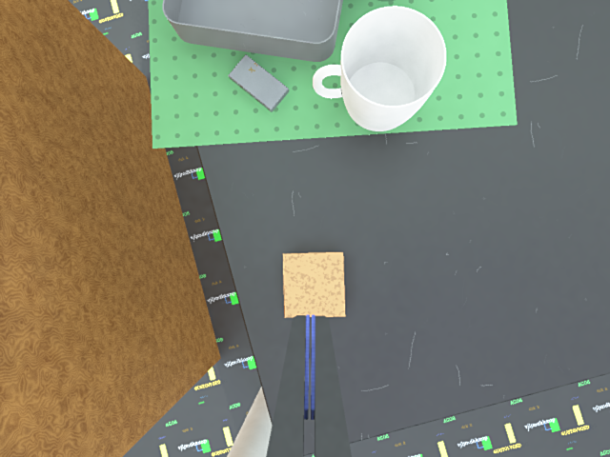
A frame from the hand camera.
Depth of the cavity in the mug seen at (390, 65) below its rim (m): 0.10 m
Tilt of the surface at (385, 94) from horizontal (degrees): 0°
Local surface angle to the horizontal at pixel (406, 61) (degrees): 82°
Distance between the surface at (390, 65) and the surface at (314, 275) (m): 0.27 m
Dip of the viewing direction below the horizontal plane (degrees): 86°
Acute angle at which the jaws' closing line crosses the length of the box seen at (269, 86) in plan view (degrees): 39°
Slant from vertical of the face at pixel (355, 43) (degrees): 2°
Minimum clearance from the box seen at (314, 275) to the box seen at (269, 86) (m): 0.17 m
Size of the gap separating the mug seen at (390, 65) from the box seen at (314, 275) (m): 0.14 m
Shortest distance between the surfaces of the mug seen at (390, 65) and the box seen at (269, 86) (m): 0.04 m
